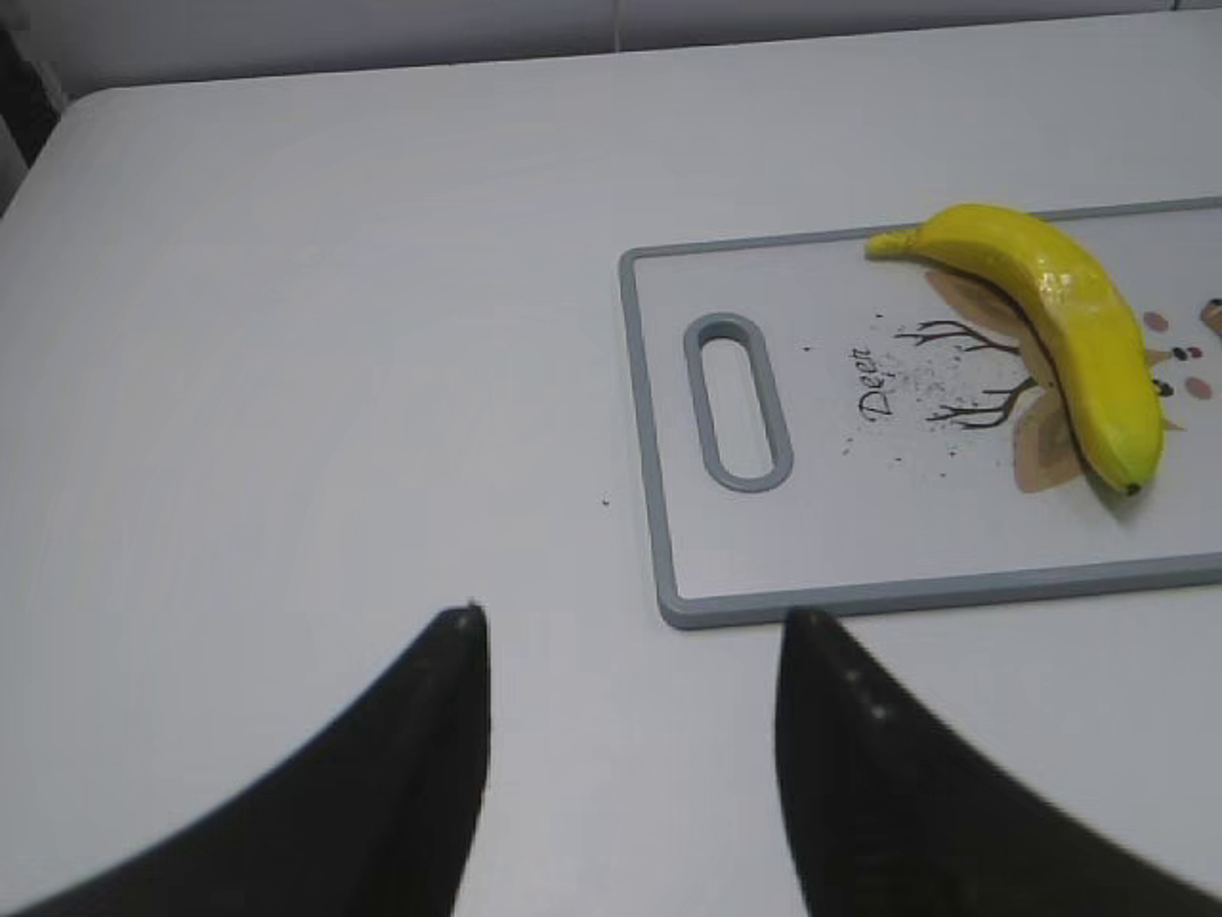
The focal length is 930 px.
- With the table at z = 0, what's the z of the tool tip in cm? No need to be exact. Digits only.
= 23
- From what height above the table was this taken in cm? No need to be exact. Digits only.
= 34
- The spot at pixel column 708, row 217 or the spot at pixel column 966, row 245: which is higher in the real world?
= spot at pixel column 966, row 245
